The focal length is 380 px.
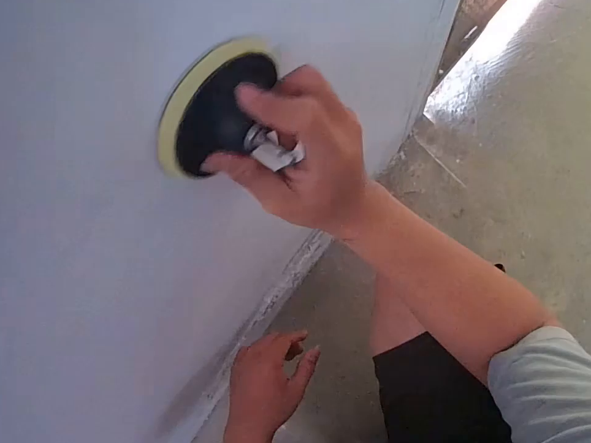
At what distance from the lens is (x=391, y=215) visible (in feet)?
0.944

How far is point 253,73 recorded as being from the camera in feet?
0.701

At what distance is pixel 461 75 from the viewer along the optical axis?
887 mm

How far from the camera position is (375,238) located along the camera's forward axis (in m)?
0.288

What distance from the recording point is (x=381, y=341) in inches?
16.26

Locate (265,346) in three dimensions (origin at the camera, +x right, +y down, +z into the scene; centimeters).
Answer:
(-4.0, 14.3, 42.4)

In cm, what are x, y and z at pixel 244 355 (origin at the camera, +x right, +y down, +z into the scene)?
(-6.6, 15.3, 42.5)

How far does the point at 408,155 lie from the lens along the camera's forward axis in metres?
0.834

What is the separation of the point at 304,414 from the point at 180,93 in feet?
2.302

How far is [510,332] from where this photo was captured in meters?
0.284

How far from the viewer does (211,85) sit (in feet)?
0.650

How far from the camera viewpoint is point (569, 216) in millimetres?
732

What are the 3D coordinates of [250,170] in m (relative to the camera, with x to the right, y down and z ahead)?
(-0.028, -0.031, 0.233)
